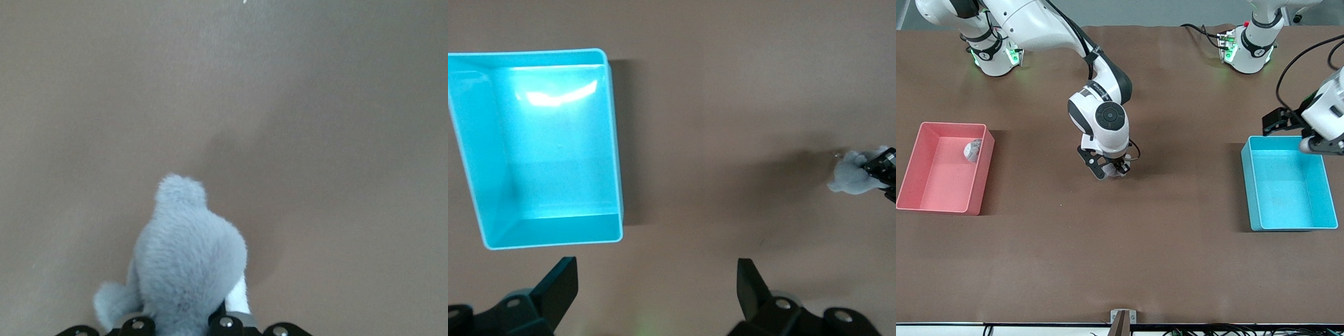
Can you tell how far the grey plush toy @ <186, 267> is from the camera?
The camera's distance to the grey plush toy @ <186, 267> comes out to 12.7 cm.
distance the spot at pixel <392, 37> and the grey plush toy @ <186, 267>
The real-world distance between the spot at pixel <392, 37> and the grey plush toy @ <186, 267> is approximately 20.4 cm.
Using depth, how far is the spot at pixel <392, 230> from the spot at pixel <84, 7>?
The Euclidean distance from the spot at pixel <392, 230> to the spot at pixel <84, 7> measures 26.0 cm.
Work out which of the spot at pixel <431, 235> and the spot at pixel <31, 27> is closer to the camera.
Between the spot at pixel <31, 27> and the spot at pixel <431, 235>, the nearer to the camera turns out to be the spot at pixel <31, 27>.
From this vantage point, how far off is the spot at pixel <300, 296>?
The spot at pixel <300, 296> appears at a camera distance of 23.0 cm.
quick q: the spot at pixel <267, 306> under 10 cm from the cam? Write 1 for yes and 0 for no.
0
